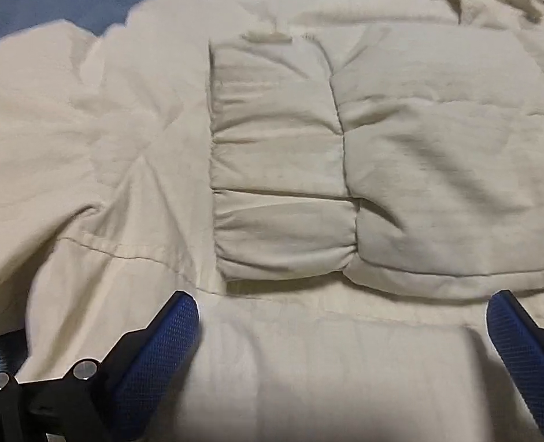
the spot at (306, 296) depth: 12.2 centimeters
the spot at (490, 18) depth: 19.5 centimeters
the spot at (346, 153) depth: 14.7 centimeters
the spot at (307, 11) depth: 20.0 centimeters
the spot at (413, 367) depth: 9.9 centimeters
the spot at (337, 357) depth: 10.4 centimeters
